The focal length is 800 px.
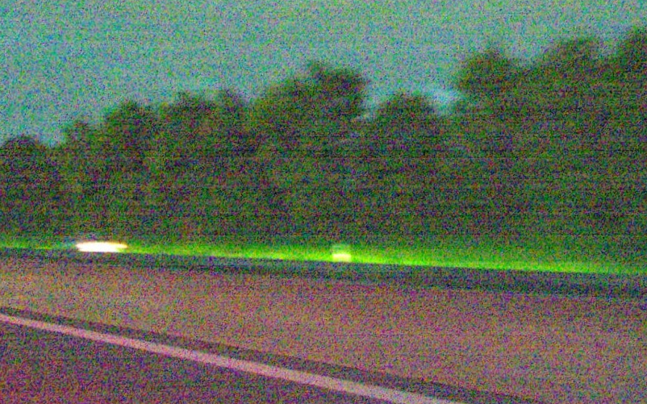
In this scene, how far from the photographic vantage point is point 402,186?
136 feet

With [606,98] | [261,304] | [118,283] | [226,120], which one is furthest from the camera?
[226,120]

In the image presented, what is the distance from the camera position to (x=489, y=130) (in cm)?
3501

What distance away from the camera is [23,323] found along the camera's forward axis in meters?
12.3

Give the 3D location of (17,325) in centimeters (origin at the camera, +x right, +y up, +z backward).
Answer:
(-421, -168, -1207)

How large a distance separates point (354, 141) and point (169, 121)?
18.6 metres

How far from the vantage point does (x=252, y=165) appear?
52896 mm

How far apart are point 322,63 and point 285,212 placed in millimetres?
8977

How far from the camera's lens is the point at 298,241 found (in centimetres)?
4801

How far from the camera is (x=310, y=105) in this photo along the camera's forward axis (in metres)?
50.8

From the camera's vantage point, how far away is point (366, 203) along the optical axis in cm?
4379

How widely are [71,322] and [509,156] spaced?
26713mm

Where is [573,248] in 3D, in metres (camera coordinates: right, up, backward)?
(10.43, -1.90, -32.46)

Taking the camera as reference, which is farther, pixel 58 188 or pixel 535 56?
pixel 58 188

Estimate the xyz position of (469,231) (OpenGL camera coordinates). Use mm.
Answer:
(7001, -1399, -37954)

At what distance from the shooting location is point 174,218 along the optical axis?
59.5 metres

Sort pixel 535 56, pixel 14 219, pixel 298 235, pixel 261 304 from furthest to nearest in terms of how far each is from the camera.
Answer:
1. pixel 14 219
2. pixel 298 235
3. pixel 535 56
4. pixel 261 304

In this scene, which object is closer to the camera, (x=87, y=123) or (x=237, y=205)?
(x=237, y=205)

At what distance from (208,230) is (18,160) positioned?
32739 mm

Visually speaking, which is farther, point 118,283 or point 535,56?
point 535,56

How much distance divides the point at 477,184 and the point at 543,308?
31697mm

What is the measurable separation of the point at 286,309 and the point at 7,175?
76.9 meters

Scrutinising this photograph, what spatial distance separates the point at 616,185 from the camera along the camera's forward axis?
31294 millimetres
